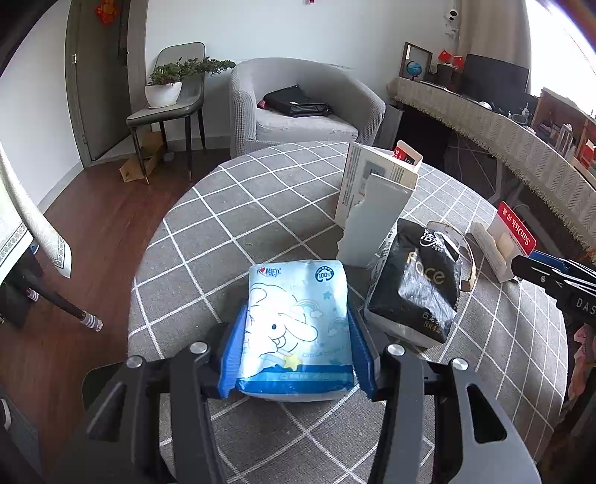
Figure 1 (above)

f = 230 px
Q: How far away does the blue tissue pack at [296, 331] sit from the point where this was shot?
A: Estimated at 4.0 in.
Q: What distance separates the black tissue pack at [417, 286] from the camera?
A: Looks like 4.7 in.
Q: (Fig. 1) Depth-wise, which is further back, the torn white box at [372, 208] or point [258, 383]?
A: My answer is the torn white box at [372, 208].
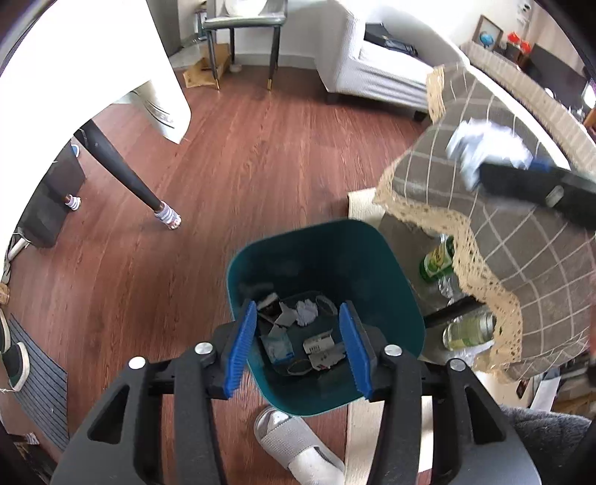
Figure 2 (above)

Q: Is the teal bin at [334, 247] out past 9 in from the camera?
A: yes
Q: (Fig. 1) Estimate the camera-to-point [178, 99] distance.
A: The camera is 40.7 in from point [178, 99].
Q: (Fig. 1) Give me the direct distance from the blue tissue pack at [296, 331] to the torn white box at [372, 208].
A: I get 2.9 in.
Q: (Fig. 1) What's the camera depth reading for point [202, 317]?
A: 4.7 in or so.
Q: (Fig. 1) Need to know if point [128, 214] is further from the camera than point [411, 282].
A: yes
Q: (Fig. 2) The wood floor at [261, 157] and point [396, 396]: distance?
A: That's roughly 31.5 in.
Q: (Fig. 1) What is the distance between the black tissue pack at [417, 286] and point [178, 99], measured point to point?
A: Around 59.3 in.
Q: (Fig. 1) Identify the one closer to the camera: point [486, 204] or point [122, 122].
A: Point [486, 204] is the nearer one.
